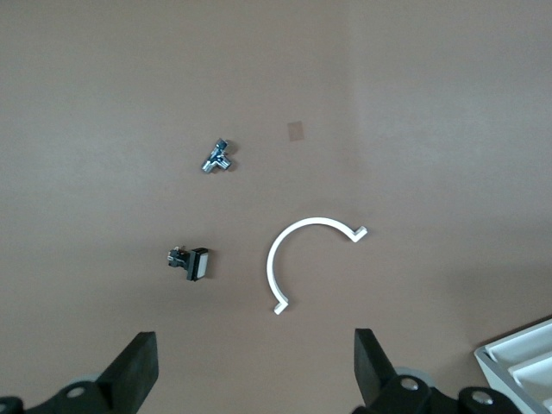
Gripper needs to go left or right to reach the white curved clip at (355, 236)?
Right.
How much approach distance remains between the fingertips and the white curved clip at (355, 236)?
36.3 cm.
